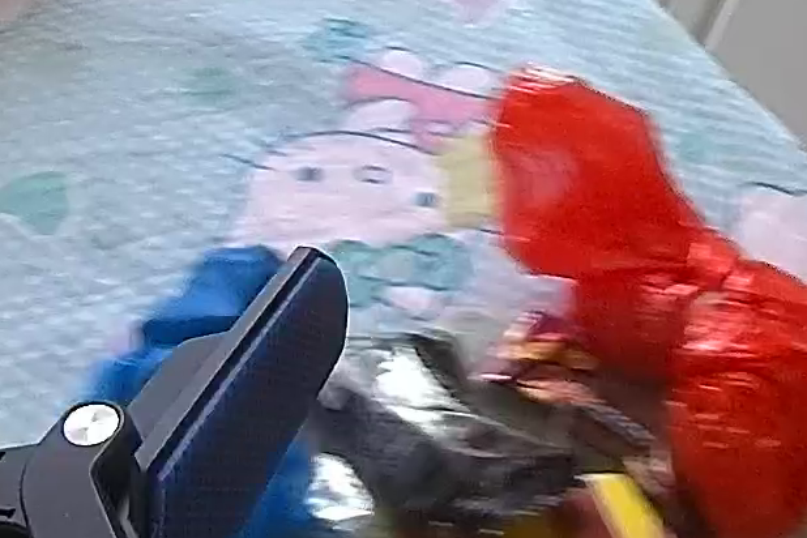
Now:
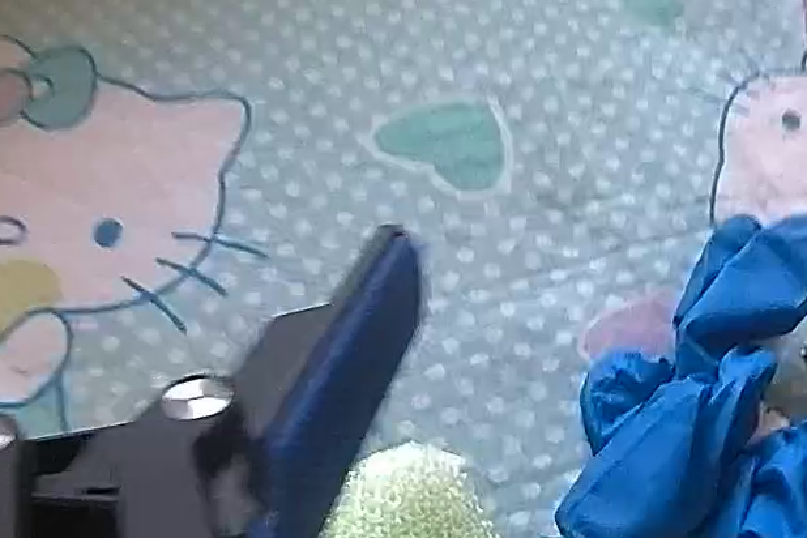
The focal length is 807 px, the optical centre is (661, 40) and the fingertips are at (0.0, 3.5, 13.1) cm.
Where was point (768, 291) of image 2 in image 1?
[208, 303]
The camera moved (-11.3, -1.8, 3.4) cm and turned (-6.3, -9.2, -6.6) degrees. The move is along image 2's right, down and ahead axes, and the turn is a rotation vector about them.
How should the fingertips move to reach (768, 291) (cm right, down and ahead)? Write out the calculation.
Same point in image 1: (208, 303)
Lens distortion: too large to triangulate
Depth ≈ 16.1 cm
Right of the camera ≈ 2.2 cm
Down from the camera ≈ 5.2 cm
Offset = (right, down, depth) - fingertips = (2.2, 5.2, 16.1) - (0.0, 3.5, 13.1) = (2.2, 1.7, 3.0) cm
Between the fingers? no
